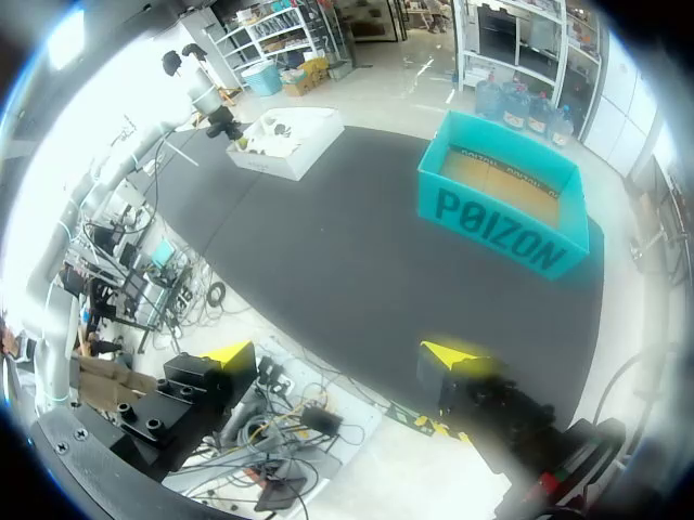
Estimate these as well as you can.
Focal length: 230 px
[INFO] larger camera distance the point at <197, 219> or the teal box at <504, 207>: The point at <197, 219>
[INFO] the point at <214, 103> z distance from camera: 53.7 centimeters
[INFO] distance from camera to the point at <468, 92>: 184.8 centimeters
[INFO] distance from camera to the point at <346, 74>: 261.9 centimeters
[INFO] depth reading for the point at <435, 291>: 45.7 centimeters
